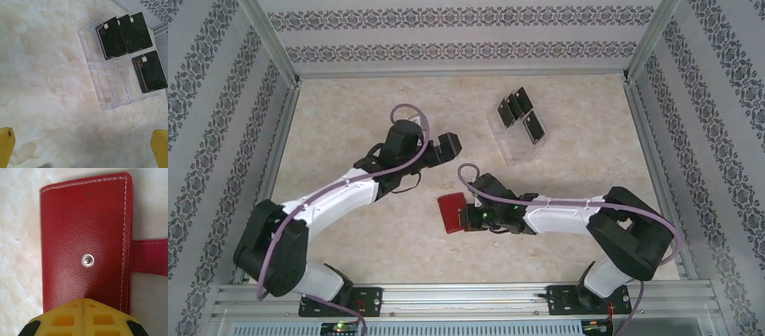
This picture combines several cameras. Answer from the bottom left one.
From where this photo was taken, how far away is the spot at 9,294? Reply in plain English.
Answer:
The spot at 9,294 sits about 17.8 centimetres away.
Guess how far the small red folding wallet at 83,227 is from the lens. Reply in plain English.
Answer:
Roughly 9.2 centimetres.
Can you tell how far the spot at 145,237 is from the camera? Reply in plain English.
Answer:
Roughly 8.8 centimetres from the viewpoint.
